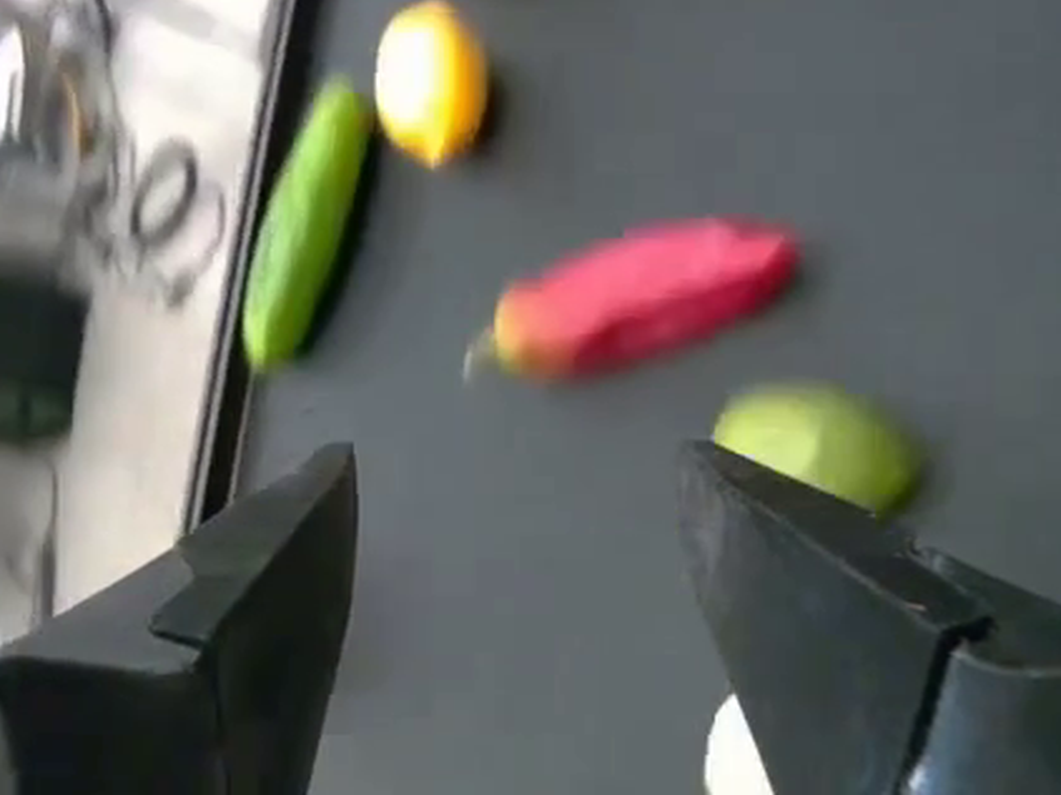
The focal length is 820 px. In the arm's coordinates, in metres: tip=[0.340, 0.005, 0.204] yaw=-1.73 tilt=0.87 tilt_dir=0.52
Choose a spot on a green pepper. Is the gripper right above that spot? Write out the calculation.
Green pepper: at (314, 191)
Going straight down, the gripper lands at: (852, 552)
Offset right in the picture ≈ -0.234 m
Offset up in the picture ≈ 0.194 m
Picture right, in the arm's axes = (cos(yaw), sin(yaw)) = (cos(-1.73), sin(-1.73)) = (-0.159, -0.987)
Picture up, in the arm's axes = (-sin(yaw), cos(yaw)) = (0.987, -0.159)
Move = offset right × picture right + offset up × picture up = -0.234 × (-0.159, -0.987) + 0.194 × (0.987, -0.159) = (0.229, 0.200) m
New position = tip + move = (0.340, 0.005) + (0.229, 0.200) = (0.569, 0.205) m
Distance to move = √(0.229² + 0.200²) = 0.304 m
Lined up (within 0.02 m)? 0.304 ≥ 0.02, so no
